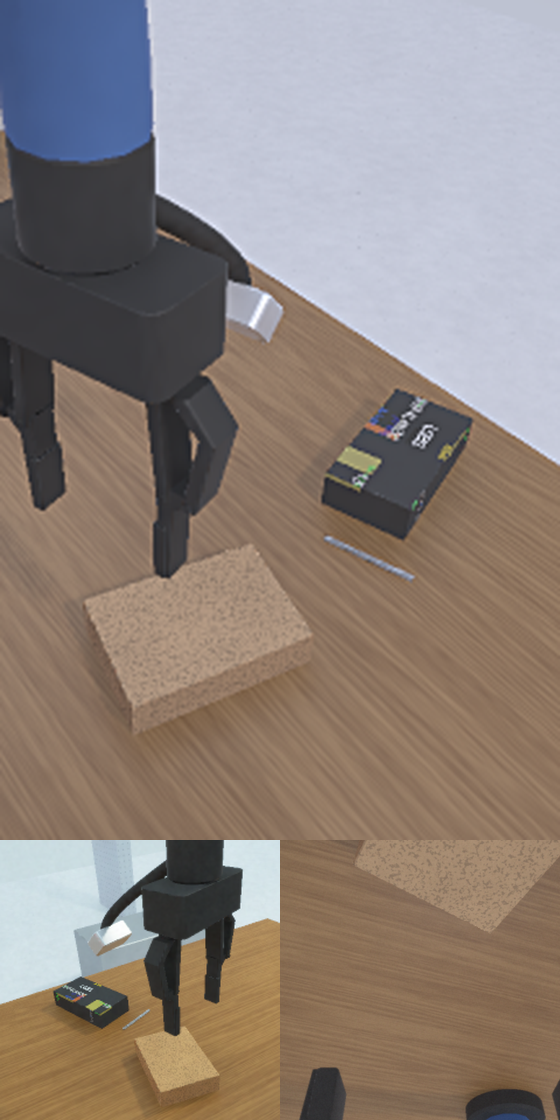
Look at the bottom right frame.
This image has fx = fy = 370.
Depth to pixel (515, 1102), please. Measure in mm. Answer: 397 mm
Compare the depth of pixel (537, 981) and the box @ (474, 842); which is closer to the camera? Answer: the box @ (474, 842)
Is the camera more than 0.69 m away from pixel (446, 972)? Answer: no
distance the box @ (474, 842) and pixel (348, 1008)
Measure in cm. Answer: 18.3 cm
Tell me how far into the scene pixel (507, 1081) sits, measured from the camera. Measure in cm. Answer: 39.7 cm
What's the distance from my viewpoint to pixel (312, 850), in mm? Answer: 217 mm
